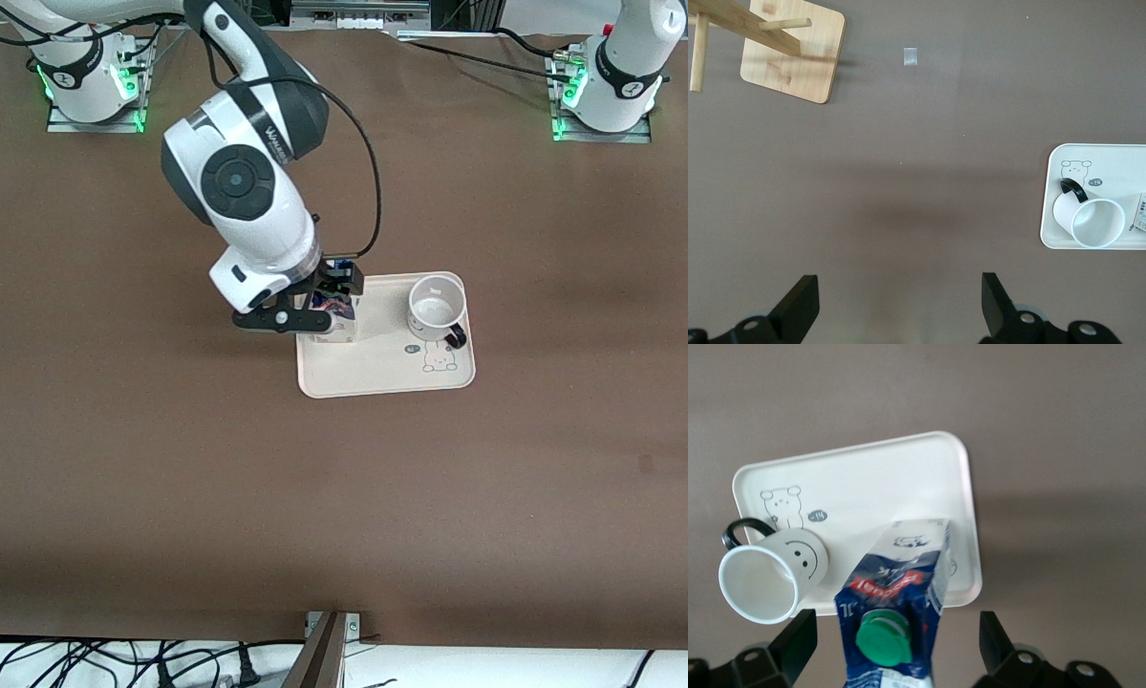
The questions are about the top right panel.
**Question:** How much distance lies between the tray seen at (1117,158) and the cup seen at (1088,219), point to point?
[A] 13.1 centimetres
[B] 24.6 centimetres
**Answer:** [A] 13.1 centimetres

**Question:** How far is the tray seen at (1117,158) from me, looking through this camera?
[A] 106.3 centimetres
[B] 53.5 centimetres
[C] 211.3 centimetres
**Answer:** [B] 53.5 centimetres

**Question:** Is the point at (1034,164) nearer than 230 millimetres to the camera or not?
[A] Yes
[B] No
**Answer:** [B] No

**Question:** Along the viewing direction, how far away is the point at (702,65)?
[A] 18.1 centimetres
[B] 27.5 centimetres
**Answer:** [B] 27.5 centimetres

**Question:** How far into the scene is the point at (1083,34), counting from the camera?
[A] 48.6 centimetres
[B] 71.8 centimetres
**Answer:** [A] 48.6 centimetres

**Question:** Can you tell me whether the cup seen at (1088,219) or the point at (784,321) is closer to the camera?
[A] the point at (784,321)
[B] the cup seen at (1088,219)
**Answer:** [A] the point at (784,321)

